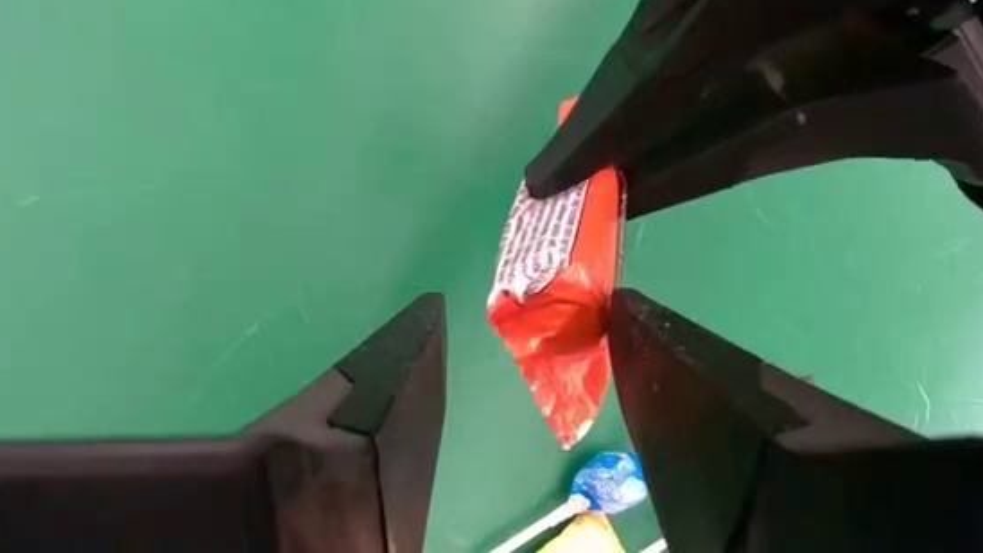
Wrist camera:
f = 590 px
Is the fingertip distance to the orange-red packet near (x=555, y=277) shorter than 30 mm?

yes

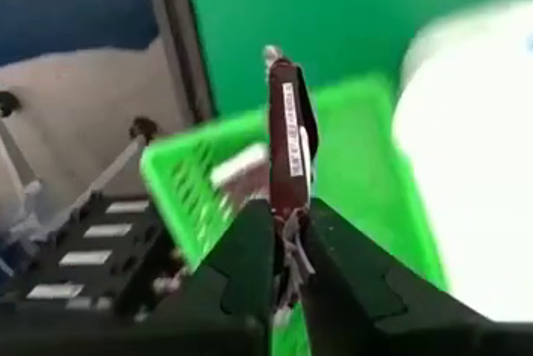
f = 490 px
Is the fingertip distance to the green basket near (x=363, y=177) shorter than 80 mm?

no

